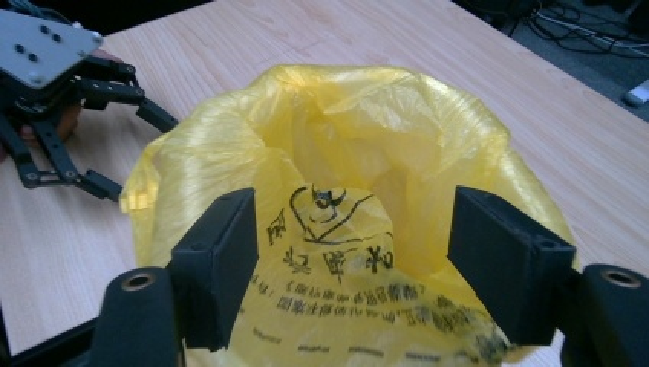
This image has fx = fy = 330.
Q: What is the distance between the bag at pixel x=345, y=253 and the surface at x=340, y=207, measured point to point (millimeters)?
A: 20 mm.
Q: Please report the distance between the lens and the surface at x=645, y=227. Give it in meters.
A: 0.296 m.
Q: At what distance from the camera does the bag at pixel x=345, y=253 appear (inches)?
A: 4.9 in.
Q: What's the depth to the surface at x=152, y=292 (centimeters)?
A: 5.9 cm.
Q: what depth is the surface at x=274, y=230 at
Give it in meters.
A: 0.128 m.
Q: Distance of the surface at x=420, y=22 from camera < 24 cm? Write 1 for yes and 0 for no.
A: 0
